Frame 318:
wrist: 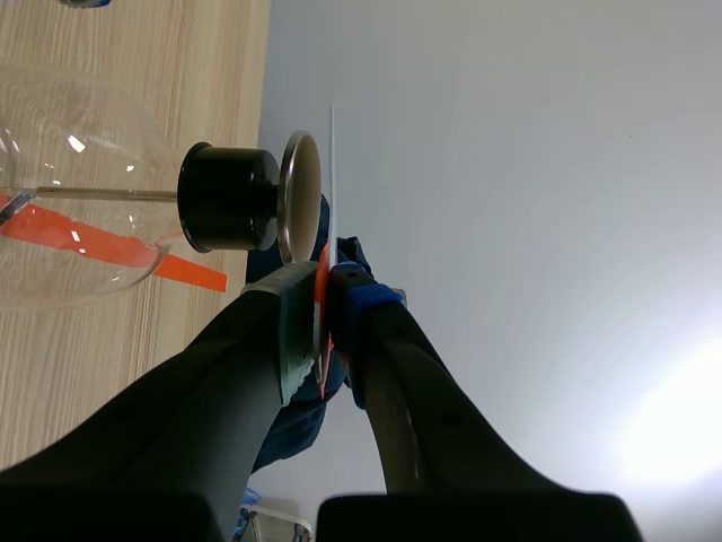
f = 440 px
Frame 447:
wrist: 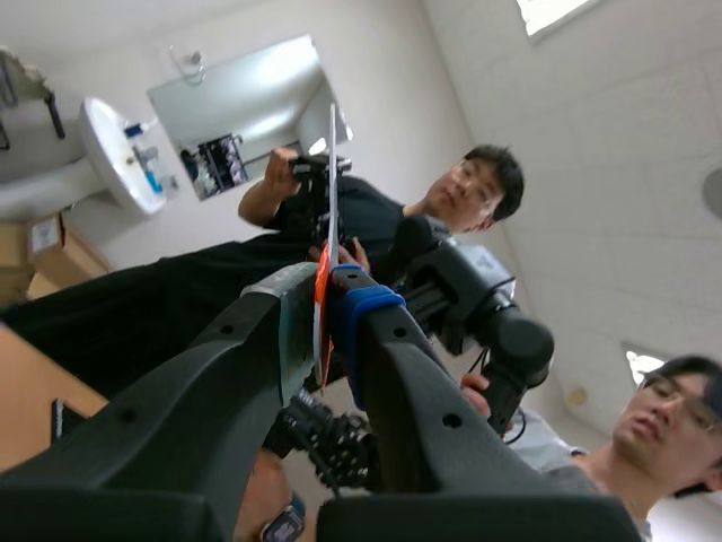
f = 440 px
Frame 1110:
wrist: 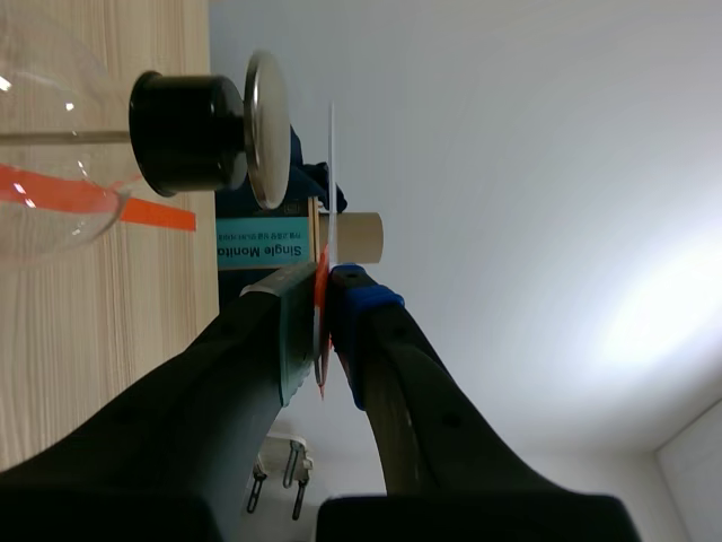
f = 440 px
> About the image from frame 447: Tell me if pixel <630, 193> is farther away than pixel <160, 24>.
no
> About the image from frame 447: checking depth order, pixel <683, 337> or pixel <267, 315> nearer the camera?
pixel <267, 315>
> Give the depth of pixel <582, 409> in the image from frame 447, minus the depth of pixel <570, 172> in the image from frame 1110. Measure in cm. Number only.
170
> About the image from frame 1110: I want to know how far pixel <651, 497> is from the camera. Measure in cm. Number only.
215
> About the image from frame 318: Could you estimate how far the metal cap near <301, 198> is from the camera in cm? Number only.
15
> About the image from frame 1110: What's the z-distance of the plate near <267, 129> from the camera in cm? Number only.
13
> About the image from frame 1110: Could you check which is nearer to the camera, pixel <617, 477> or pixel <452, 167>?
pixel <452, 167>
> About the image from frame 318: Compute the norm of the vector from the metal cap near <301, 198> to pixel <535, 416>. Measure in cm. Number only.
147
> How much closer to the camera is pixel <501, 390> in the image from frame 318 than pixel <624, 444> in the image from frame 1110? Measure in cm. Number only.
81
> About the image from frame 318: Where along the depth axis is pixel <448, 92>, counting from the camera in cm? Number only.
91
